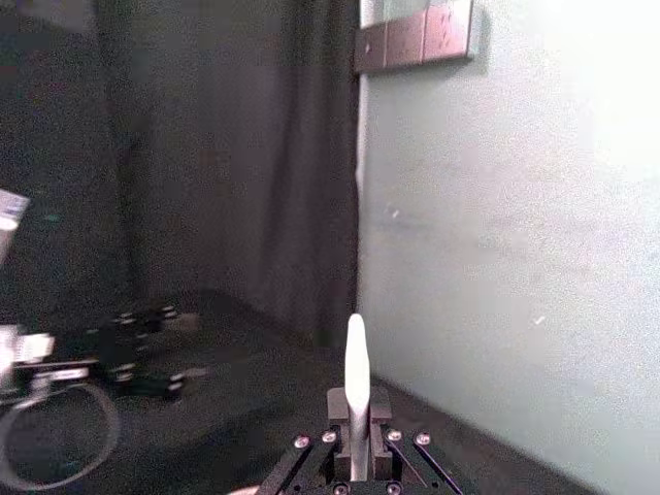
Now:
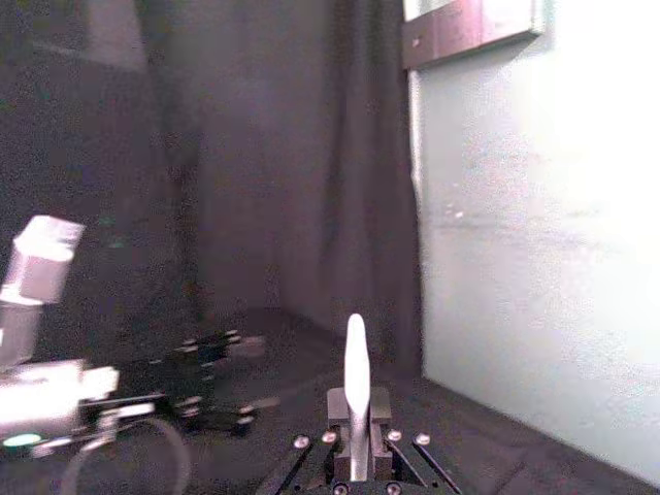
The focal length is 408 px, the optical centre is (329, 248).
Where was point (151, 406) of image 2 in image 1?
[84, 371]
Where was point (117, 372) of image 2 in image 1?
[52, 338]
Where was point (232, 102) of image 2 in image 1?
[185, 86]
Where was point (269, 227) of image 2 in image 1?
[214, 212]
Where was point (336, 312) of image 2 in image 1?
[274, 297]
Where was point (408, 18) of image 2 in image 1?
[363, 25]
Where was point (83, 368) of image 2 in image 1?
[18, 333]
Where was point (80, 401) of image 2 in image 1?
[15, 363]
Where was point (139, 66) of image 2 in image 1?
[90, 36]
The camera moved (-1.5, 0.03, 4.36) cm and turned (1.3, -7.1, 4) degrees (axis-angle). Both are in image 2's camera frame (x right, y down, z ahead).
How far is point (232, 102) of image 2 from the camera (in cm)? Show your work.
In image 1: (185, 86)
Lens distortion: small
With the camera's turn undone = (185, 86) rotated by (-1.3, 7.1, -4) degrees = (231, 110)
Disparity in y = 110 - 102 = 8 px, too small to triangulate
Depth ≈ 76.8 cm
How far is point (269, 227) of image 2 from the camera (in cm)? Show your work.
In image 1: (214, 212)
Lens distortion: small
With the camera's turn undone = (214, 212) rotated by (-1.3, 7.1, -4) degrees = (265, 228)
Disparity in x = 265 - 269 = -4 px, too small to triangulate
Depth ≈ 85.8 cm
